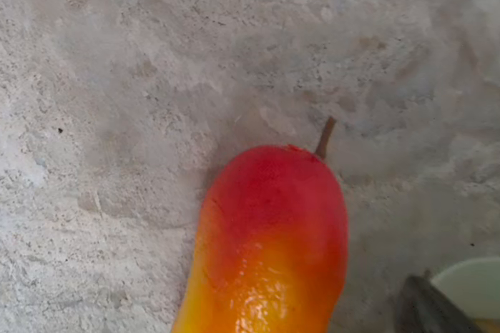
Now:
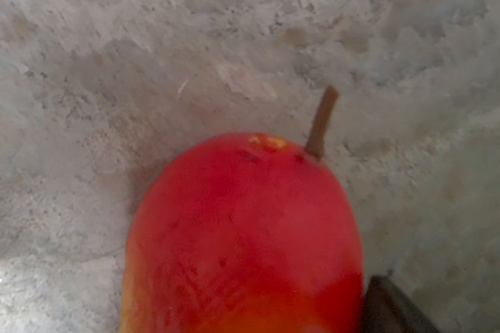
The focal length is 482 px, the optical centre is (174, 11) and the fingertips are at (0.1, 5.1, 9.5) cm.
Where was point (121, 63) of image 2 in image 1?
[202, 98]
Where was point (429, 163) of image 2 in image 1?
[398, 197]
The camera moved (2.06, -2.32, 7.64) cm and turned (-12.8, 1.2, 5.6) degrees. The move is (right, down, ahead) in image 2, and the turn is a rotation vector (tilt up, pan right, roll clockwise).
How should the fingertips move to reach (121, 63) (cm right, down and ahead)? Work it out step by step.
Match in image 1: (202, 98)
Lens distortion: small, but non-square pixels can throw off triangulation
Estimated depth ≈ 11.6 cm
Right of the camera = (x - centre x) · depth / focal length = (121 - 174) · 11.6 / 482 = -1.3 cm
Down from the camera = (y - centre y) · depth / focal length = (63 - 11) · 11.6 / 482 = 1.3 cm
From the fingertips = (right, down, depth) - fingertips = (-1.3, 1.3, 11.6) - (0.1, 5.1, 9.5) = (-1.4, -3.8, 2.1) cm
Would the fingertips close on that exact spot? no
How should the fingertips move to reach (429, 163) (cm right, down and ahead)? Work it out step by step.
Match in image 1: (398, 197)
Lens distortion: small
Without the rotation = (398, 197) rotated by (12.8, -1.2, -5.6) degrees = (385, 60)
Disparity in y = 60 - 163 = -103 px
Pixels from centre = 60 - 11 = 49 px
Depth = (focal length · move down - pixels from centre · move ahead) / disparity = (482 · (-2.32) - 49 · 7.64) / (-103) = (-1118.24 - 374.36) / (-103) = -1492.6 / (-103) = 14.5 cm
Right of the camera ≈ 7.7 cm
Down from the camera ≈ 4.3 cm
From the fingertips = (right, down, depth) - fingertips = (7.7, 4.3, 14.5) - (0.1, 5.1, 9.5) = (7.6, -0.8, 5.0) cm
Would the fingertips close on that exact spot? no
